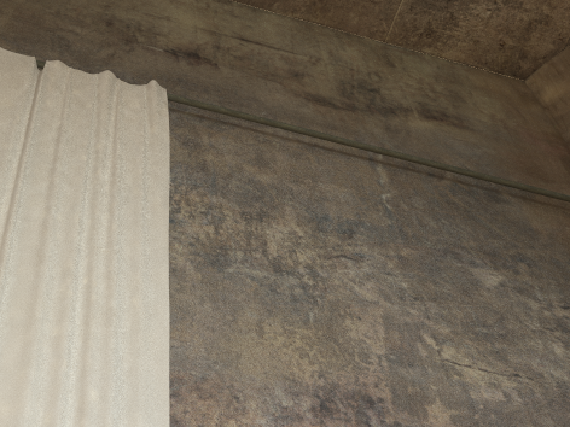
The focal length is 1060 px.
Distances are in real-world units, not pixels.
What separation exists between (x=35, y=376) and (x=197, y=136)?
3.38 m

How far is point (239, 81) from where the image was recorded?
904 centimetres

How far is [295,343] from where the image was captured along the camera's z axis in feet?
19.9

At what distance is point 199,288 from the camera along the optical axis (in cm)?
621

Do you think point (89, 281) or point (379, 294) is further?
point (379, 294)

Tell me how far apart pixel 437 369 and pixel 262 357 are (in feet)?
3.72

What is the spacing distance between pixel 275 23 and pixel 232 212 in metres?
3.95

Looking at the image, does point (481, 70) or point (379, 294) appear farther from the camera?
point (481, 70)

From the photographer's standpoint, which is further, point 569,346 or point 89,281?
point 569,346

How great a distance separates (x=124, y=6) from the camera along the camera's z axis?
966cm

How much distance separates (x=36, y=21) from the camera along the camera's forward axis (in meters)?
8.74

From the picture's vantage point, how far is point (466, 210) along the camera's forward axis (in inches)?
328

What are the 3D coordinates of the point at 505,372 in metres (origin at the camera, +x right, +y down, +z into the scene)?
(1.33, 0.97, 6.54)

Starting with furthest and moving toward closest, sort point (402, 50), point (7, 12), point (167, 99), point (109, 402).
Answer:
point (402, 50), point (7, 12), point (167, 99), point (109, 402)

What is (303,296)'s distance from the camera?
256 inches

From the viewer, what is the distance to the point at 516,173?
30.4ft

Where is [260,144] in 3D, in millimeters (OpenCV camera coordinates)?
(-194, -526, 8129)

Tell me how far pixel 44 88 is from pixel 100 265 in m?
2.15

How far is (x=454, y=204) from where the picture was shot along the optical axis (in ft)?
27.4

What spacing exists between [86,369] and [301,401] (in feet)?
4.05

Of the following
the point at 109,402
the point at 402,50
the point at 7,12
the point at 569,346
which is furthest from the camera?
the point at 402,50

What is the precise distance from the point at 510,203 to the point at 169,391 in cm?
425

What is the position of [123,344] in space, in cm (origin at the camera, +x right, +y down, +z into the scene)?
(-81, 66, 529)
